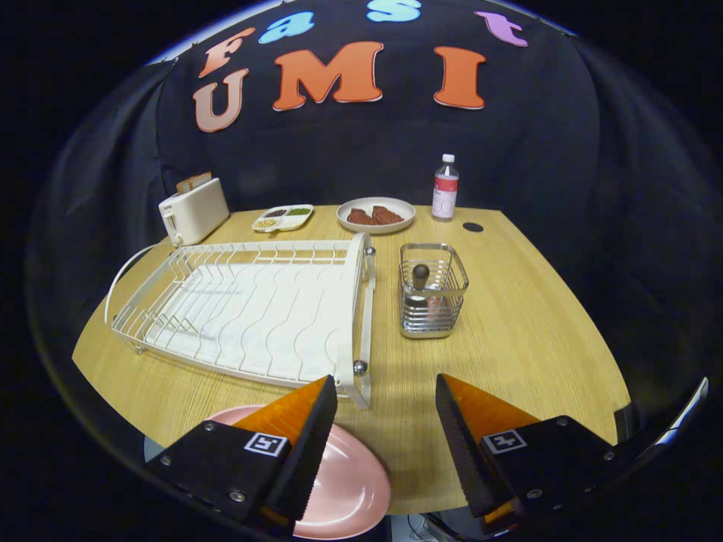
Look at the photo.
Need depth of the wooden table near (535, 330) from the camera. [centimeters]
The distance from the camera to the wooden table near (535, 330) is 26.7 cm.
the depth at the white dish rack near (248, 312)? [centimeters]
Relative to the camera, the white dish rack near (248, 312) sits at a depth of 33.0 cm.
What depth does the camera see the small divided tray near (282, 218) at? [centimeters]
In camera coordinates, the small divided tray near (282, 218) has a depth of 61.1 cm.
The small dark disc near (473, 226) — depth? [centimeters]
The small dark disc near (473, 226) appears at a camera distance of 56.4 cm.
Range to pixel (308, 360)? [centimeters]
The z-distance from the camera to pixel (308, 360) is 26.0 cm.
